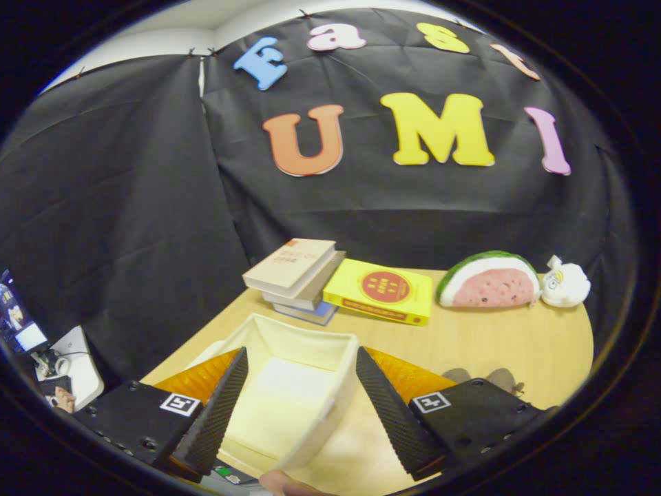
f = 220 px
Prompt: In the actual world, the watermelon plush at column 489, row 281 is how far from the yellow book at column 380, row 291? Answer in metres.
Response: 0.288

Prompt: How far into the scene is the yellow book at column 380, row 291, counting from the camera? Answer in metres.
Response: 0.522

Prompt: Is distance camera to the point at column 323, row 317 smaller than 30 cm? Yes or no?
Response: no

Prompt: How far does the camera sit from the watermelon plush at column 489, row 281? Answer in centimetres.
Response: 43.7

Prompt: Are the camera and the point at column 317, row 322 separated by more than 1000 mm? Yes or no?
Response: no

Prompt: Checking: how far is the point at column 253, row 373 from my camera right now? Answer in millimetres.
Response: 341

